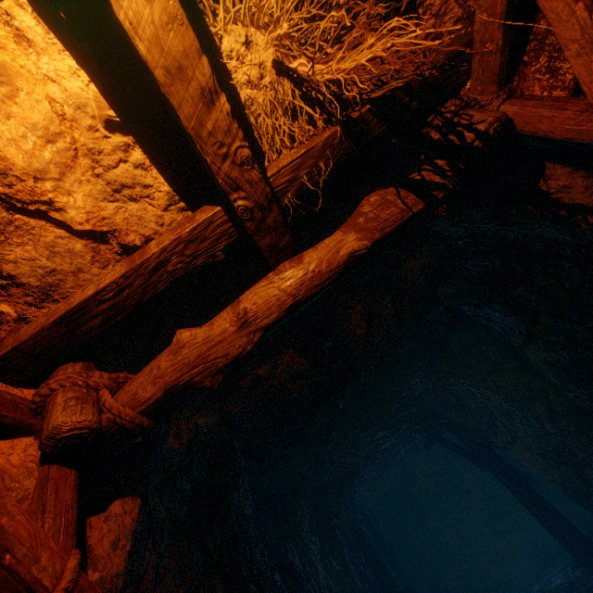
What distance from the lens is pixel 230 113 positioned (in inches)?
65.0

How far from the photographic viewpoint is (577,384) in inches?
162

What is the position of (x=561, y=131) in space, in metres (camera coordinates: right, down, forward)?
(1.83, -1.15, 2.06)

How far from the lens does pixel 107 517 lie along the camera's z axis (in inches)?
88.4

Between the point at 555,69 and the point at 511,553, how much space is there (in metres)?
14.6

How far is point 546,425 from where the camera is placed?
5.42 meters

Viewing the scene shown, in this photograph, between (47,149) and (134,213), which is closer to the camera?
(47,149)

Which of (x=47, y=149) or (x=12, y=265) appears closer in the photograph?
(x=47, y=149)

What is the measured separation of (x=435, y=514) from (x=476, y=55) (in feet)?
47.3

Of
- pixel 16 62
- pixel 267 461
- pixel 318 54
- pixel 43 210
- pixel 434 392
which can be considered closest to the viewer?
pixel 16 62

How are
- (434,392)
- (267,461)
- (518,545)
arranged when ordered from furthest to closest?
(518,545), (434,392), (267,461)

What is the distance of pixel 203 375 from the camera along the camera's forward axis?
214cm

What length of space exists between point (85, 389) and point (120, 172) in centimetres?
147

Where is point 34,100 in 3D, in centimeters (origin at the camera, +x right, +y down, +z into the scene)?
(-143, -107, 162)

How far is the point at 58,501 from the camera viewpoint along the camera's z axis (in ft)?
5.59

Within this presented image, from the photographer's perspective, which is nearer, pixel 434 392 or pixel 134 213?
pixel 134 213

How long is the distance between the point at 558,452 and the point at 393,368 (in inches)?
140

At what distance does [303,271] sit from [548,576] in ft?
46.7

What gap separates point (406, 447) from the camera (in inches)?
388

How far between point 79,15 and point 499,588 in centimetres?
1573

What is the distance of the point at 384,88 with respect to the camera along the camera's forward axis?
227 cm

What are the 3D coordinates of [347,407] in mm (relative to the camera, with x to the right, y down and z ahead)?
(1035, 2229, 5969)

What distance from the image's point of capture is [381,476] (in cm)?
1012
